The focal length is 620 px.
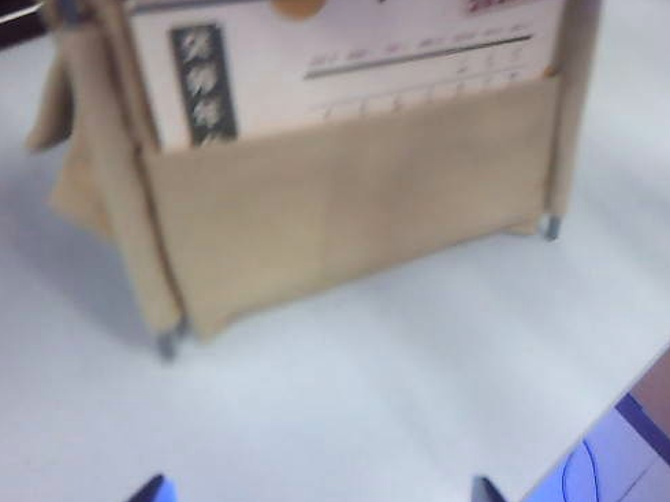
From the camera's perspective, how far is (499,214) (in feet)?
0.932

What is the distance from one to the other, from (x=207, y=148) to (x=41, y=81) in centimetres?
17.1

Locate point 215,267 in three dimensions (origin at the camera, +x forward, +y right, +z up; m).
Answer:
(0.222, -0.042, -0.006)

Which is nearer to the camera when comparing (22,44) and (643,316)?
(643,316)

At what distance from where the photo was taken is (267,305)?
0.254 meters

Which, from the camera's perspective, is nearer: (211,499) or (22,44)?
(211,499)

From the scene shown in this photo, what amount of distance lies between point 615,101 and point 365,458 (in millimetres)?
274

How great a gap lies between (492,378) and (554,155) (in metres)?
0.104

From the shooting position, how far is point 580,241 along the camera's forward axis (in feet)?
0.999

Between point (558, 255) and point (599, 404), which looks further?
point (558, 255)

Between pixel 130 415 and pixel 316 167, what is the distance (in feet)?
0.366

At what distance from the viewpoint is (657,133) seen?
360mm

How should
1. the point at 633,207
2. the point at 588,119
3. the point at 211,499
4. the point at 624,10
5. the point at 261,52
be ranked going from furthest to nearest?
the point at 624,10 → the point at 588,119 → the point at 633,207 → the point at 211,499 → the point at 261,52

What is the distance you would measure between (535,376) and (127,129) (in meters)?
0.185

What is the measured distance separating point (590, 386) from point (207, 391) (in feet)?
0.515

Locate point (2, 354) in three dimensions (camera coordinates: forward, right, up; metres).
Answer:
(0.240, -0.122, -0.038)

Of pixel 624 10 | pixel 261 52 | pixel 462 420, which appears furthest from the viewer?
pixel 624 10

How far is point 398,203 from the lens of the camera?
0.253m

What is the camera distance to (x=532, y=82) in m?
0.243

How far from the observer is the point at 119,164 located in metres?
0.187

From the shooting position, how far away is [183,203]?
0.202 meters

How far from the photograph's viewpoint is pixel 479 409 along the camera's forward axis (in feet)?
0.811

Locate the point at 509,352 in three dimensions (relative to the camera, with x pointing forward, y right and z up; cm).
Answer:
(26.4, 7.5, -4.4)
